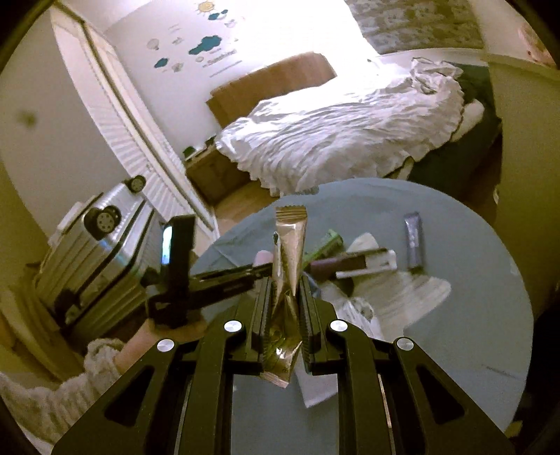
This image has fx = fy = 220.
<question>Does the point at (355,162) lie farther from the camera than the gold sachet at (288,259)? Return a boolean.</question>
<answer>True</answer>
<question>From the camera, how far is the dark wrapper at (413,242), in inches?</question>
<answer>9.9 inches.</answer>
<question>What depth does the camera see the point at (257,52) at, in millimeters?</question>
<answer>1920 millimeters.</answer>
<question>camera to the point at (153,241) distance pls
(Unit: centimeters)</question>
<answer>62.6 centimeters.</answer>
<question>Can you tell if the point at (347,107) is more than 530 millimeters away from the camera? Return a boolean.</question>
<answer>True</answer>
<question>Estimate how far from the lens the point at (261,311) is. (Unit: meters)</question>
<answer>0.085 meters.</answer>
